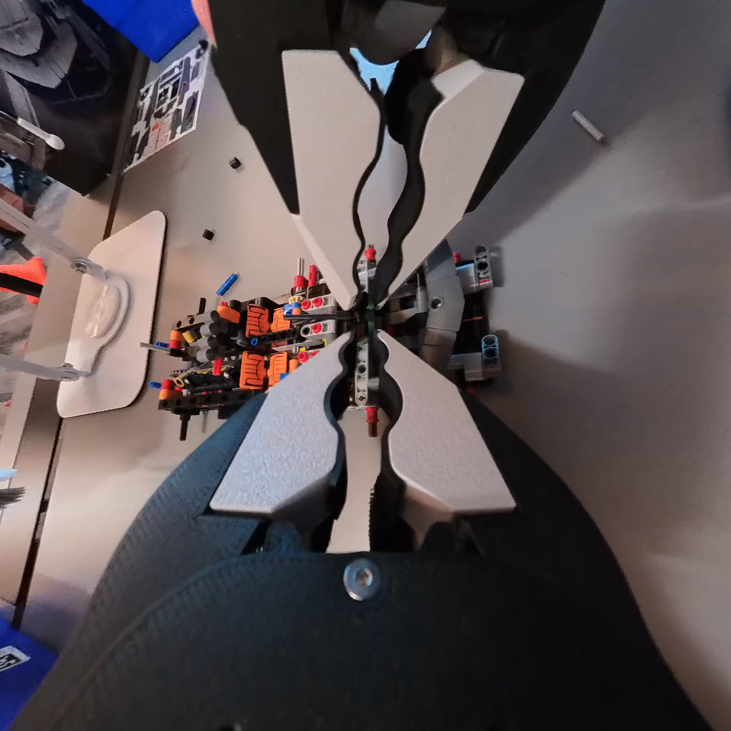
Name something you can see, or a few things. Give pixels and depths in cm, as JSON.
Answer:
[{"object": "pale table", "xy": [593, 316], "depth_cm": 14.6}, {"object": "grey pin", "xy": [588, 125], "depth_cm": 16.2}, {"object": "sticker sheet", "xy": [168, 104], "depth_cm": 40.6}, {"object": "desk", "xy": [593, 356], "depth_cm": 14.3}, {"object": "half-built lego model", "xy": [253, 340], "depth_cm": 19.6}]

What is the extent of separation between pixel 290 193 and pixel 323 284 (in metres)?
0.091

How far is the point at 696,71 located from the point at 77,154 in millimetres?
625

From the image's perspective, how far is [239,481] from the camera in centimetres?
6.9

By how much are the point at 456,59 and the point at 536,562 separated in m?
0.124

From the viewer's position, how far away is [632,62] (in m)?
0.162

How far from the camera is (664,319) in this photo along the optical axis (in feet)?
0.440

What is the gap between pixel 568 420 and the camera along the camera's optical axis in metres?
0.142

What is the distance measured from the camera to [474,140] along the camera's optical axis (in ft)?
0.307

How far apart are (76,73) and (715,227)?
70.8 cm

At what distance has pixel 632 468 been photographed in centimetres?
12.9

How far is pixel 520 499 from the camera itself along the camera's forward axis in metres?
0.065

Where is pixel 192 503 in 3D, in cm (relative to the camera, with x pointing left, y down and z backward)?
(3.6, 2.9, -6.4)

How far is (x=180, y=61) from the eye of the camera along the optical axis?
41.6 centimetres

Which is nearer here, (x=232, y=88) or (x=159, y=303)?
(x=232, y=88)

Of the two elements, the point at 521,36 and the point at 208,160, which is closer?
the point at 521,36

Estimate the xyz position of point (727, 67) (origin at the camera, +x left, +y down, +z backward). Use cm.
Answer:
(-16.8, -13.9, -14.3)

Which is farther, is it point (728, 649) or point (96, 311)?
point (96, 311)
